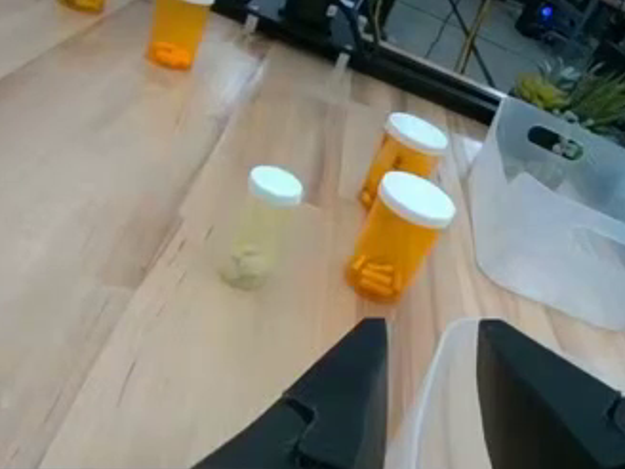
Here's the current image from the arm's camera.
Exercise: find the lateral displacement from the fingertips to the white ribbed cap at (277,187). Report lengths in mm.
61 mm left

Compute the distance along the gripper's forward axis from the finger tips to the white ribbed cap at (277,187). Report lengths in mm.
196 mm

